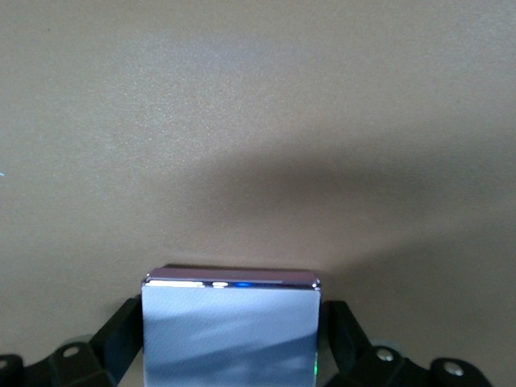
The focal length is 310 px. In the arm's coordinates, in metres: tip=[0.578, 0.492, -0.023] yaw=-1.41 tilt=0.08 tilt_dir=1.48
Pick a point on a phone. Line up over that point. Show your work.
Phone: at (228, 328)
Where the gripper would land: (239, 308)
Error right in the picture ~ 0.000 m
Error up in the picture ~ 0.008 m (measured in the arm's xy plane; from this camera angle, the point appears below the landing spot)
Picture right, in the arm's axes = (cos(yaw), sin(yaw)) = (cos(-1.41), sin(-1.41)) = (0.160, -0.987)
Picture up, in the arm's axes = (-sin(yaw), cos(yaw)) = (0.987, 0.160)
Move = error right * picture right + error up * picture up = 0.000 * (0.160, -0.987) + 0.008 * (0.987, 0.160) = (0.008, 0.001) m
New position = tip + move = (0.578, 0.492) + (0.008, 0.001) = (0.586, 0.493) m
Distance to move = sqrt(0.008**2 + 0.001**2) = 0.008 m
Already lined up (within 0.02 m)? 0.008 < 0.02, so yes
